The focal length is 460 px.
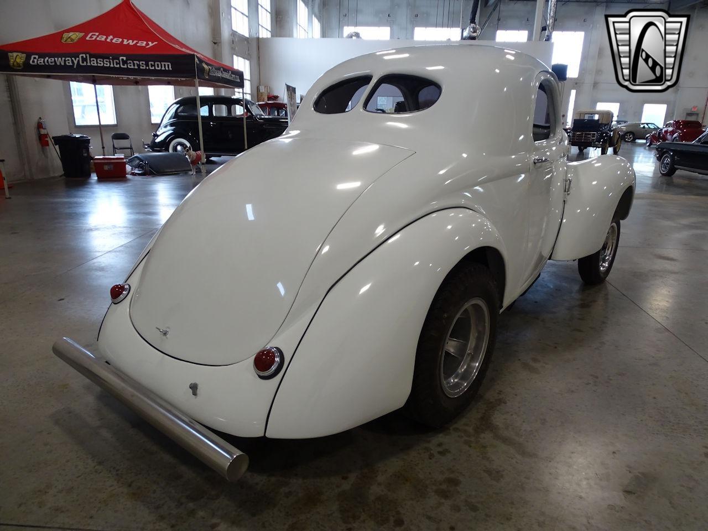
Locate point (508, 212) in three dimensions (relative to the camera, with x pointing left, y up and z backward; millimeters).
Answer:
(-748, 259, -2229)

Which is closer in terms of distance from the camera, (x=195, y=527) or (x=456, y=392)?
(x=195, y=527)

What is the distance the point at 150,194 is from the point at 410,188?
7258mm

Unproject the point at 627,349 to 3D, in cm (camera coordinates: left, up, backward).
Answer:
(-160, -49, -269)

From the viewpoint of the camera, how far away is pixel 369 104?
259cm

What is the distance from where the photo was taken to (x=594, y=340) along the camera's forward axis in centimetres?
281

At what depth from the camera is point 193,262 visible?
5.91 feet

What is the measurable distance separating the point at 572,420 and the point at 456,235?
40.0 inches

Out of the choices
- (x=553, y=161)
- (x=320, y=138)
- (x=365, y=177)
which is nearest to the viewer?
(x=365, y=177)

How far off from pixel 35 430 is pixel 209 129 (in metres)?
11.2

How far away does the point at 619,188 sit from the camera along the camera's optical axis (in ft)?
10.8

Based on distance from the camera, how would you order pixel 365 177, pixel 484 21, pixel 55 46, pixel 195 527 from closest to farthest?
pixel 195 527
pixel 365 177
pixel 55 46
pixel 484 21

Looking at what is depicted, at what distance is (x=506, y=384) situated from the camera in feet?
7.61

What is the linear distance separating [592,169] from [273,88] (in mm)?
20655

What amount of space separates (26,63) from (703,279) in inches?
386

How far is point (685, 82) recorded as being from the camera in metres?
28.2

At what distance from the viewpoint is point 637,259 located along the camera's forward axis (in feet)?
15.0

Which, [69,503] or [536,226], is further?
[536,226]

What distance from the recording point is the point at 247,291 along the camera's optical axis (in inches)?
65.0

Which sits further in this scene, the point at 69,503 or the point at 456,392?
the point at 456,392

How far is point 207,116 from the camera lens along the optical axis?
12016 millimetres

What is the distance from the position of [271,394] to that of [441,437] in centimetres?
82

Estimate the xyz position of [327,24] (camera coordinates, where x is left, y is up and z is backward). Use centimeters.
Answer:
(176, 1613, -3064)
